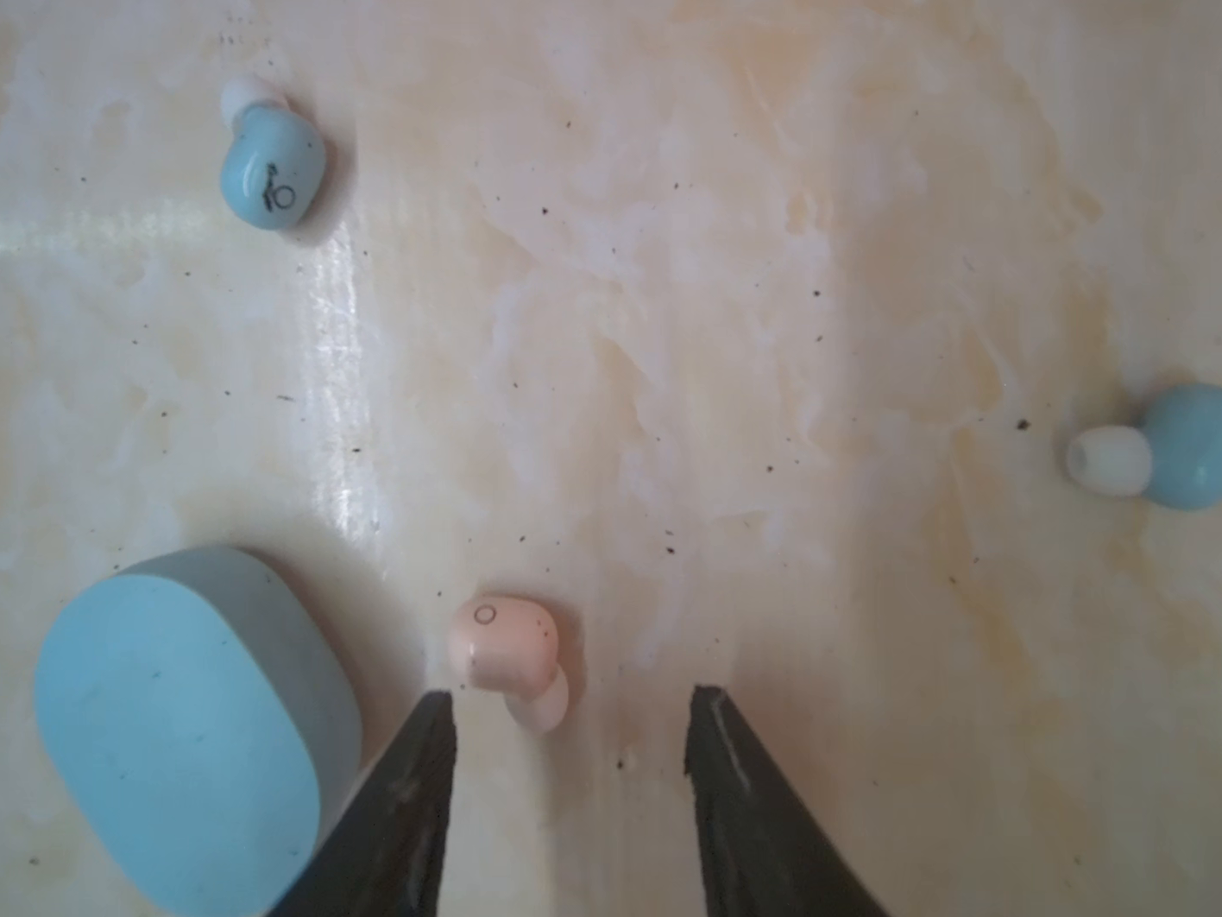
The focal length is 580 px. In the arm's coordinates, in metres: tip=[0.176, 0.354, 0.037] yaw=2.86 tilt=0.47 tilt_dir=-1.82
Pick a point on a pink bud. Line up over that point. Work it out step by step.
Pink bud: pixel (505, 645)
Going straight down, the gripper lands at: (572, 661)
Error right in the image ≈ -0.013 m
Error up in the image ≈ 0.006 m
Image right, in the arm's axes = (cos(yaw), sin(yaw)) = (cos(2.86), sin(2.86)) = (-0.961, 0.278)
Image up, in the arm's axes = (-sin(yaw), cos(yaw)) = (-0.278, -0.961)
Move = error right · image right + error up · image up = -0.013 · (-0.961, 0.278) + 0.006 · (-0.278, -0.961) = (0.011, -0.009) m
Goal = tip + move = (0.176, 0.354) + (0.011, -0.009) = (0.187, 0.345) m
Distance to move = √(0.011² + (-0.009)²) = 0.014 m
Already lined up (within 0.02 m)? 0.014 < 0.02, so yes
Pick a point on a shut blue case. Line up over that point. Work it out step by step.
Shut blue case: pixel (190, 730)
Going straight down, the gripper lands at: (572, 661)
Error right in the image ≈ -0.063 m
Error up in the image ≈ -0.002 m
Image right, in the arm's axes = (cos(yaw), sin(yaw)) = (cos(2.86), sin(2.86)) = (-0.961, 0.278)
Image up, in the arm's axes = (-sin(yaw), cos(yaw)) = (-0.278, -0.961)
Move = error right · image right + error up · image up = -0.063 · (-0.961, 0.278) + (-0.002) · (-0.278, -0.961) = (0.061, -0.016) m
Goal = tip + move = (0.176, 0.354) + (0.061, -0.016) = (0.237, 0.338) m
Distance to move = √(0.061² + (-0.016)²) = 0.063 m
Already lined up (within 0.02 m)? 0.063 ≥ 0.02, so no
